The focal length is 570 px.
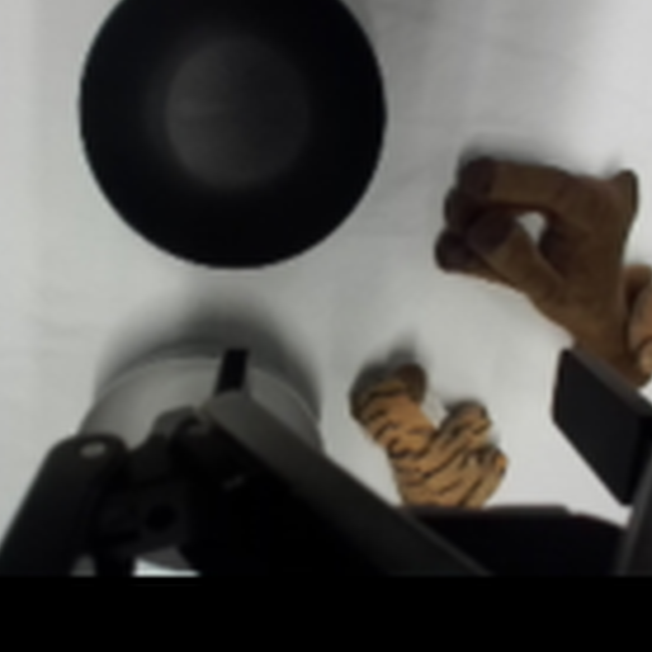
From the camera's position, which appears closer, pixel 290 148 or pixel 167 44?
pixel 167 44

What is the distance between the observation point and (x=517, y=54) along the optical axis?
1.250 feet

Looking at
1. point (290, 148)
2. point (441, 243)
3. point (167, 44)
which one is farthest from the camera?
point (441, 243)

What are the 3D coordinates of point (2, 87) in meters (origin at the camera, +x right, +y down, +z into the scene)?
(-0.209, -0.154, 0.346)

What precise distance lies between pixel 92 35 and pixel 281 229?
17.2 centimetres

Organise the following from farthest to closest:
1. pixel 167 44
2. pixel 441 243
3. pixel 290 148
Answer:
1. pixel 441 243
2. pixel 290 148
3. pixel 167 44

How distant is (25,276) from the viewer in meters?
0.39

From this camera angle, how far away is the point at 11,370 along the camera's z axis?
1.376 feet

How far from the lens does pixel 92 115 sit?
31.2 cm

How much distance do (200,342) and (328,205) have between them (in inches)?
5.93

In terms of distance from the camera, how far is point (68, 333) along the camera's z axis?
16.31 inches

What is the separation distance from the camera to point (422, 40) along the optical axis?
37.0 centimetres

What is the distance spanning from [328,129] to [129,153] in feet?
0.42

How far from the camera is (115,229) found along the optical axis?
15.34 inches

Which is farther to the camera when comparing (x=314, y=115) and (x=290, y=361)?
(x=290, y=361)

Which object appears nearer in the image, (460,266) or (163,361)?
(163,361)

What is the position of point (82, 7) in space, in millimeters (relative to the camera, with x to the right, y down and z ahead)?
(-152, -200, 335)

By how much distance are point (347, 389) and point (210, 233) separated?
174 millimetres

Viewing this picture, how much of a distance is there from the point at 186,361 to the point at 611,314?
0.28 m

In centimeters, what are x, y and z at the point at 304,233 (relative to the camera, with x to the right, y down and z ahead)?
(-1.4, -5.8, 35.5)

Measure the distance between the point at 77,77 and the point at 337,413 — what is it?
12.17 inches

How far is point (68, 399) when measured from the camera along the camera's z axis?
43.4cm

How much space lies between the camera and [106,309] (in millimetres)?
411
